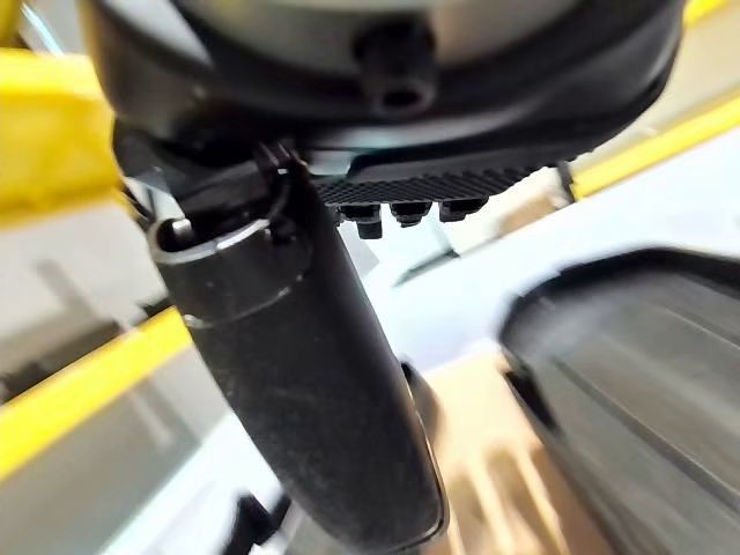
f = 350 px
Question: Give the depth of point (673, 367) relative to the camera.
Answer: 14.7 centimetres

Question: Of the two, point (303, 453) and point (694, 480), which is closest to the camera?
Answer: Point (303, 453)

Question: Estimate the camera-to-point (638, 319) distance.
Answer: 18.0 centimetres

